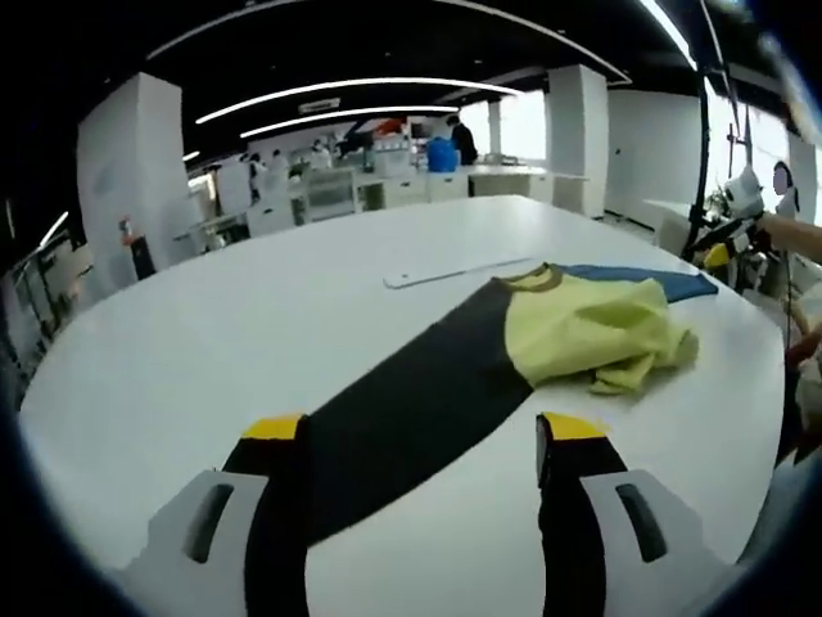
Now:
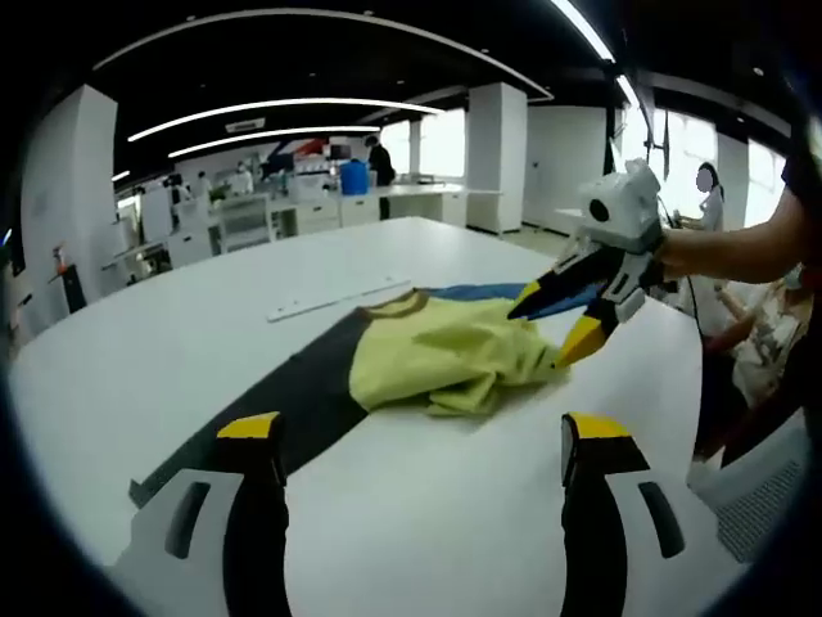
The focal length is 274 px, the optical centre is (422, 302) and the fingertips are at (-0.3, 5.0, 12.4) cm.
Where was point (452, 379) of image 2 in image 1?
[619, 356]
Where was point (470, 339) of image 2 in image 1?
[629, 317]
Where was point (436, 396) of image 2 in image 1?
[602, 373]
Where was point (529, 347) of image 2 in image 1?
[674, 330]
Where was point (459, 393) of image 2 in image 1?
[623, 371]
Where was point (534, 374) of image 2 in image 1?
[676, 357]
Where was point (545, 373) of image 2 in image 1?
[682, 357]
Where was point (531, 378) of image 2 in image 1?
[673, 361]
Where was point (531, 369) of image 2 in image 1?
[675, 352]
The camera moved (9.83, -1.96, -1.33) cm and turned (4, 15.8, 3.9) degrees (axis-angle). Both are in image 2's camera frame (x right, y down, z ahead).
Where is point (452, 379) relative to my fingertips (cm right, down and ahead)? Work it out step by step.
Match in image 1: (619, 356)
Lens distortion: too large to triangulate
Depth by eye ≈ 25.2 cm
Right of the camera ≈ 2.9 cm
Down from the camera ≈ 7.4 cm
Offset = (right, down, depth) - fingertips = (2.9, 7.4, 25.2) - (-0.3, 5.0, 12.4) = (3.2, 2.4, 12.8) cm
Would the fingertips close on that exact spot? no
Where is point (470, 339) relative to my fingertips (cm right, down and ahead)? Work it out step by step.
Match in image 1: (629, 317)
Lens distortion: too large to triangulate
Depth by eye ≈ 28.0 cm
Right of the camera ≈ 5.0 cm
Down from the camera ≈ 3.9 cm
Offset = (right, down, depth) - fingertips = (5.0, 3.9, 28.0) - (-0.3, 5.0, 12.4) = (5.3, -1.1, 15.6) cm
Would the fingertips close on that exact spot? no
